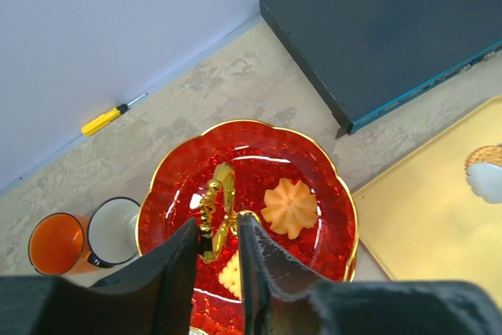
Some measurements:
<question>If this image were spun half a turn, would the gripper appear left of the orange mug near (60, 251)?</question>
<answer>yes</answer>
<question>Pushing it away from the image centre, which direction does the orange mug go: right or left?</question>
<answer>left</answer>
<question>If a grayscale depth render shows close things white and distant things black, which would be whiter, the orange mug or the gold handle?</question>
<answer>the gold handle</answer>
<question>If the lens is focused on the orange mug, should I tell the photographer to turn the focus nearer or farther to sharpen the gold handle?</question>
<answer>nearer</answer>
